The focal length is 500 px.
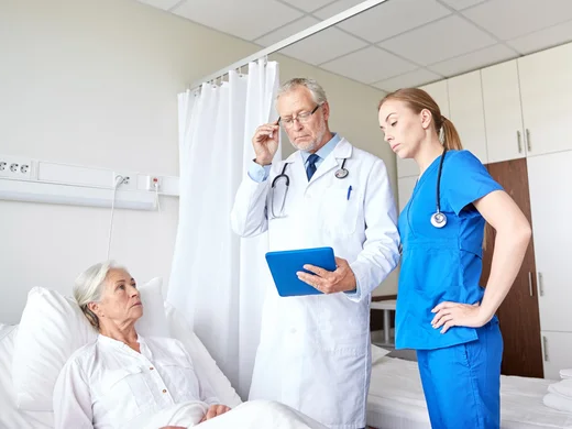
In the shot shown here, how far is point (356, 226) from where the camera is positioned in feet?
5.00

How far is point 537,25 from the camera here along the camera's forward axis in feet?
9.87

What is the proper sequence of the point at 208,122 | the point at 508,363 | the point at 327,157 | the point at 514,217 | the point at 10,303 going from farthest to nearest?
the point at 508,363 → the point at 208,122 → the point at 10,303 → the point at 327,157 → the point at 514,217

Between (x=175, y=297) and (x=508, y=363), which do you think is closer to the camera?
(x=175, y=297)

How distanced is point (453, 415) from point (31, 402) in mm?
1228

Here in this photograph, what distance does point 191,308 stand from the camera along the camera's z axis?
2.33 metres

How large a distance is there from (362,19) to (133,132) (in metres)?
1.44

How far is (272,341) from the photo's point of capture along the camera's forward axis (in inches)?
61.5

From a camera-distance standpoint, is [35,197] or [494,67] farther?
[494,67]

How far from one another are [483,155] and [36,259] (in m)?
2.97

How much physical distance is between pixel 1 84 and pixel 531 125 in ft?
10.2

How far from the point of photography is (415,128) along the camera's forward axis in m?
1.27

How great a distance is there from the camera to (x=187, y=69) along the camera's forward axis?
9.09 feet

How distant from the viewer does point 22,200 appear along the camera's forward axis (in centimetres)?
211

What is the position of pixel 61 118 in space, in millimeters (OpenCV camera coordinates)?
(-1020, -436, 2256)

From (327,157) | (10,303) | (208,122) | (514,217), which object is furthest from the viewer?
(208,122)

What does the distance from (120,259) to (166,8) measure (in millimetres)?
1336

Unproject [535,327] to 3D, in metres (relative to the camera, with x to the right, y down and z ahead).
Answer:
(1.63, 0.74, 3.26)

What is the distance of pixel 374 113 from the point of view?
4.04m

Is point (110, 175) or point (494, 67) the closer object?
point (110, 175)

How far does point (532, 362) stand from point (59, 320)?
294 cm

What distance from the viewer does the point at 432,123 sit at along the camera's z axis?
1285 millimetres

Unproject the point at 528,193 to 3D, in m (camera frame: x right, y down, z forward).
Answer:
(1.63, -0.14, 3.34)
